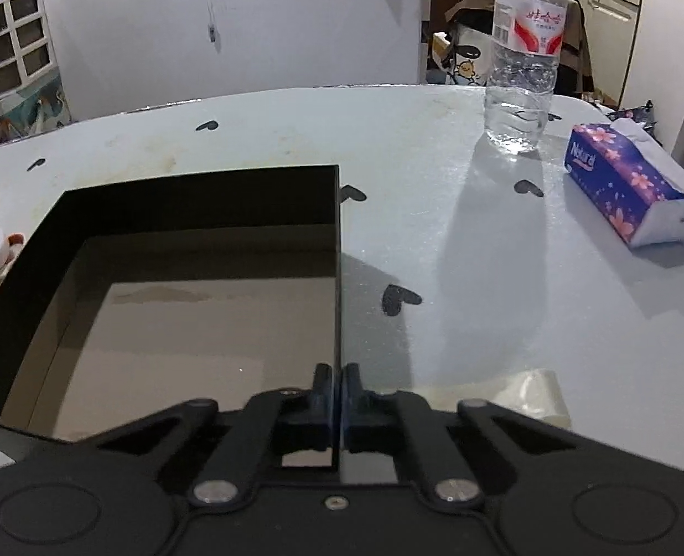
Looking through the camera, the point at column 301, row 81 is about 43.0 in away.
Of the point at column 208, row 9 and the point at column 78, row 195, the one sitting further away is the point at column 208, row 9.
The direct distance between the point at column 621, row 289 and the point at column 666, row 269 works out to 2.5 in.
